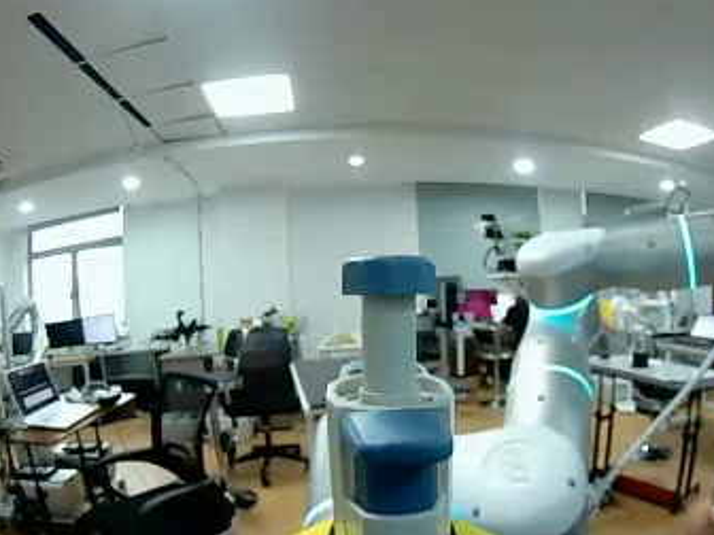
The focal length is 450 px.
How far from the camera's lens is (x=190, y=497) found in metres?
1.179

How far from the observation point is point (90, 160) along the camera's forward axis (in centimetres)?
356.4

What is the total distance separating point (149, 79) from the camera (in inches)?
98.64

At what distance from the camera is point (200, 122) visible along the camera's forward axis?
337.8cm

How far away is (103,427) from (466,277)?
4597 mm

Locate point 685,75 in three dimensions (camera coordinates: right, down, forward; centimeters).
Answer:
(215.0, -146.1, 228.9)

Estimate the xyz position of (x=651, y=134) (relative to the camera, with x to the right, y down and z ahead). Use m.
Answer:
(2.693, -1.401, 3.492)

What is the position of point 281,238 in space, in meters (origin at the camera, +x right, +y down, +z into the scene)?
(-0.878, -0.349, 5.247)

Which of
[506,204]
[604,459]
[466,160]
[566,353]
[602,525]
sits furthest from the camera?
[506,204]

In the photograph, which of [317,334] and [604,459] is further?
[317,334]

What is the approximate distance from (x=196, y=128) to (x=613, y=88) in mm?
3220

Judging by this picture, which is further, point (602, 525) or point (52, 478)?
point (52, 478)

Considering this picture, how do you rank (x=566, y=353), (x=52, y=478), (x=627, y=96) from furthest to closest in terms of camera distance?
(x=627, y=96), (x=52, y=478), (x=566, y=353)

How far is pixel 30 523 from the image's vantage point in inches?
61.62

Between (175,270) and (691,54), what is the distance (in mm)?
5453

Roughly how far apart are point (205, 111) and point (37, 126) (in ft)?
4.332

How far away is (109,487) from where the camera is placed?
6.316 ft

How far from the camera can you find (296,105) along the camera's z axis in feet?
10.842

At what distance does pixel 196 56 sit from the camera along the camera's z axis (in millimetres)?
2354

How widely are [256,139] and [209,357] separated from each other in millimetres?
1952

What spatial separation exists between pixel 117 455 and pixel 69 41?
2.058 meters

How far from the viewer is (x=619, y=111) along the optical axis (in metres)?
3.171

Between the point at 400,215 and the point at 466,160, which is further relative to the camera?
the point at 400,215
